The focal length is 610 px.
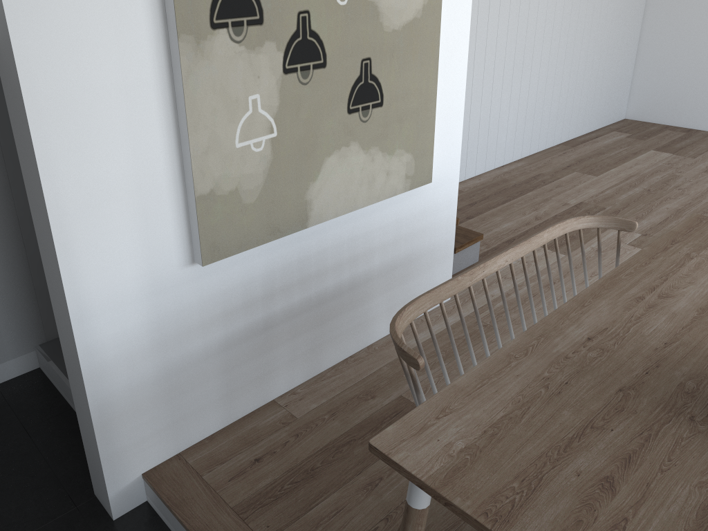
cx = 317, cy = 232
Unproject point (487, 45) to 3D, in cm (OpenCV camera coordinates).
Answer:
(141, -156, 510)

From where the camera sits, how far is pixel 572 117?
6.48 m

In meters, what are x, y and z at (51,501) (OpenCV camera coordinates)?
(-1.05, 1.06, 2.42)

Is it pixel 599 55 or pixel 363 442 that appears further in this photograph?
pixel 599 55

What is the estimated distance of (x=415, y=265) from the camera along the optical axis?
3.19 meters

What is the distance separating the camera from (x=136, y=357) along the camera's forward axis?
2186 mm

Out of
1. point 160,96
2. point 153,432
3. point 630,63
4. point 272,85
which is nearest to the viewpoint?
point 160,96

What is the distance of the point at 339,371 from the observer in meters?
2.92

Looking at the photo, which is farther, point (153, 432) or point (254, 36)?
point (153, 432)

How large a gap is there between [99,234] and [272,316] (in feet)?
2.90

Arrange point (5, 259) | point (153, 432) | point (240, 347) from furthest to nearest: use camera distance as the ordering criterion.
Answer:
1. point (5, 259)
2. point (240, 347)
3. point (153, 432)

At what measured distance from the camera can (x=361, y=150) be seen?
2576 millimetres

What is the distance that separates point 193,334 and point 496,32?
4.00 meters

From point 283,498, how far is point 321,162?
4.18ft

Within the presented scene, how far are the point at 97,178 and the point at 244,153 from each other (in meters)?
0.52

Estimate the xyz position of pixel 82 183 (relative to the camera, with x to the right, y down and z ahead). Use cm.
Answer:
(-72, -15, 187)

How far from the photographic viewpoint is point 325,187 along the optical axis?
8.19 feet

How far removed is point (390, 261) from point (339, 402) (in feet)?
2.44

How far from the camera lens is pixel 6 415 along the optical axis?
2.89m

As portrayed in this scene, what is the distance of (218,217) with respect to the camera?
2.18m

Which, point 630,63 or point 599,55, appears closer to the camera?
point 599,55

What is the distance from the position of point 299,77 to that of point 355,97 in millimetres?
316

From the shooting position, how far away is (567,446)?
1404 millimetres
